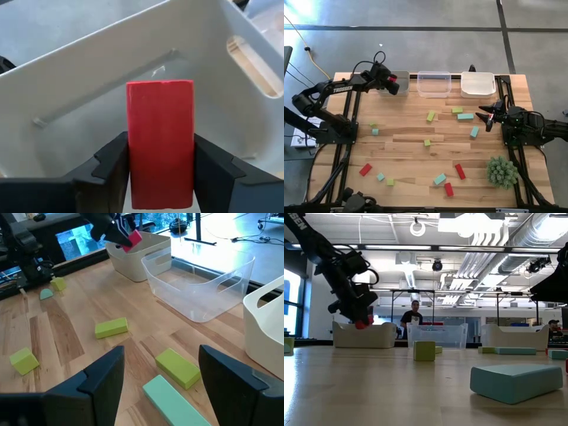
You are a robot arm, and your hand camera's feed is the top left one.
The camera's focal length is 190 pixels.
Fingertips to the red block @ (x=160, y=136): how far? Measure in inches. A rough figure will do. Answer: approx 1 in
